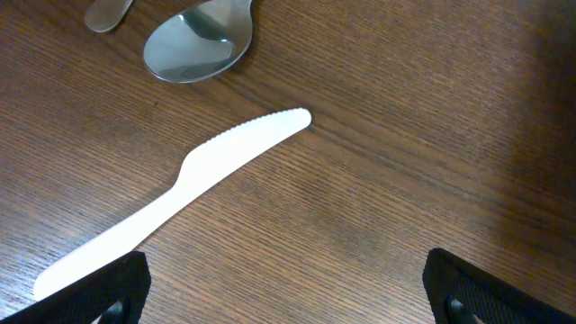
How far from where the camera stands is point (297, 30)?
167 millimetres

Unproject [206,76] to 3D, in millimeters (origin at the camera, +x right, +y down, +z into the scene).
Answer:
(-42, -44, 147)

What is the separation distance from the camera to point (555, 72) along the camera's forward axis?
16.4cm

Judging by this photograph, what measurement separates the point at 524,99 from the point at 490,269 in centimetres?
9.7

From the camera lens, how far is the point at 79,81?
0.546 ft

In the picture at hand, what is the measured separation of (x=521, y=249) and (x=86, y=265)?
238 millimetres

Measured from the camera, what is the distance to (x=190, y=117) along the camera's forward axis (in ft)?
0.54

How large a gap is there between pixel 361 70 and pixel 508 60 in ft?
0.28

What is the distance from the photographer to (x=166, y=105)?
16.5 centimetres

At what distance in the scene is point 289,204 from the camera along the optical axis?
6.33 inches

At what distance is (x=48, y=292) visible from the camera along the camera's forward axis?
15.8cm

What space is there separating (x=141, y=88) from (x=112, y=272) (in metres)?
0.12

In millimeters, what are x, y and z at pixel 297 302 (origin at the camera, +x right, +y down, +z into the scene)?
(4, 76, 158)

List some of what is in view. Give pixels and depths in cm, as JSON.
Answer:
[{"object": "plastic knife", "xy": [180, 194], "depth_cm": 16.0}]

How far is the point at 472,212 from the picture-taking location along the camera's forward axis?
16.0cm
